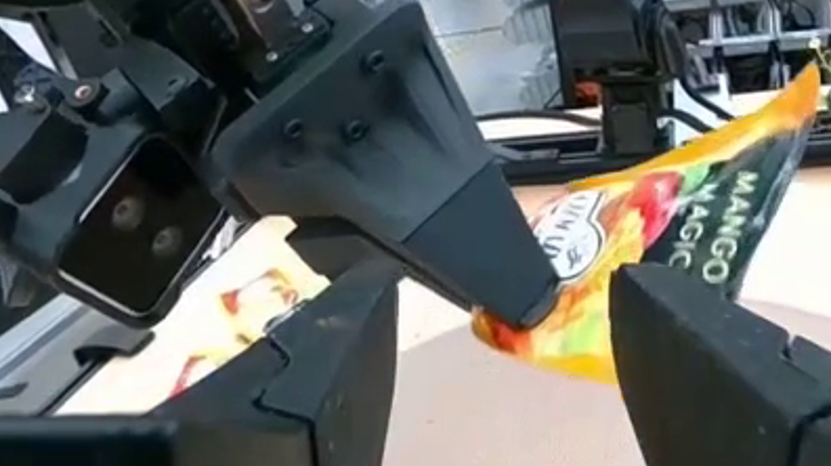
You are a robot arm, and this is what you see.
**side-to-side offset of the orange-yellow tea sachet at column 668, row 234 from fingertips
[cm] Just the number. Use signs: + is right.**
+3.9

**Does the TCP fall short of the orange-yellow tea sachet at column 668, row 234 after 1 cm along its heading? Answer yes or no.**
yes

